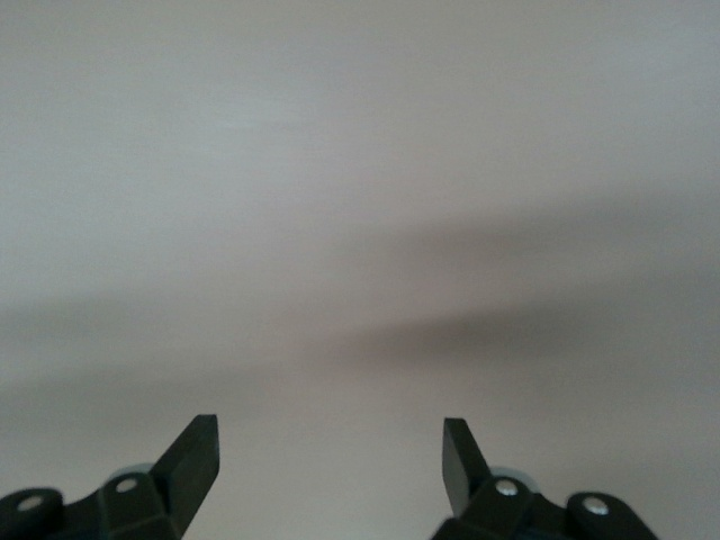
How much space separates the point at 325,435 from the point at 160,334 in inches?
6.03

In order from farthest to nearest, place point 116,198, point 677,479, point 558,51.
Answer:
point 677,479 > point 116,198 > point 558,51

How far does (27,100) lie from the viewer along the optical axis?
0.304 m

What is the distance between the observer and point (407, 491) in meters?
0.359

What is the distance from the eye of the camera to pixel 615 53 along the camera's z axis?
27.9 cm

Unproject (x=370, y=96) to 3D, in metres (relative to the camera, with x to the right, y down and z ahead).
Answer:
(0.005, -0.118, 0.293)

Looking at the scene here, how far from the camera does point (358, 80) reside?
0.953 ft

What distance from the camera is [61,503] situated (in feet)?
0.335

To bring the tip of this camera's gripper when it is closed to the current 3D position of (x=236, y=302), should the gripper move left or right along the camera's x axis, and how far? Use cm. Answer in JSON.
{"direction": "left", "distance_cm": 8.4}

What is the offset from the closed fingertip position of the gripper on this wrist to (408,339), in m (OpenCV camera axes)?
(0.046, -0.009, 0.166)

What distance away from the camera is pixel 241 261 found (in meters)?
0.322

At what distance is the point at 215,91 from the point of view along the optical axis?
0.297m

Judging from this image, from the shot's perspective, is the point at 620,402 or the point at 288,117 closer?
the point at 288,117

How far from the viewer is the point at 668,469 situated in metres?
0.344

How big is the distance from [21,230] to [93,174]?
0.074 m

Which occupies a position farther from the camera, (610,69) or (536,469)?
(536,469)

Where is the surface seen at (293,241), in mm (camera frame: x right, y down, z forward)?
(-51, -22, 317)

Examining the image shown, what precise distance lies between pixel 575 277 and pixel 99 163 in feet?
1.158

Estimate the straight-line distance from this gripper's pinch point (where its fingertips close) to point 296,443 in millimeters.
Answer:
211

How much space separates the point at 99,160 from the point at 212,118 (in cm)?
8.9

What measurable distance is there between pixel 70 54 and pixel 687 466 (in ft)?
1.809

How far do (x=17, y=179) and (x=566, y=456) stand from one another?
1.539 feet

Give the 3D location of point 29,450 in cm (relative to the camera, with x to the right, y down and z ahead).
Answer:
(-28.3, 15.2, 36.7)

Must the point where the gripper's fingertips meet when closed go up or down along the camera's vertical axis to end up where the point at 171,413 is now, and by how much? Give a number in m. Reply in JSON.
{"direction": "down", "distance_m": 0.056}

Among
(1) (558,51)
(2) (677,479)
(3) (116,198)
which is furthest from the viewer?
(2) (677,479)

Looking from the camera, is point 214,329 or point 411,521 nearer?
point 214,329

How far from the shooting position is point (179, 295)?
330mm
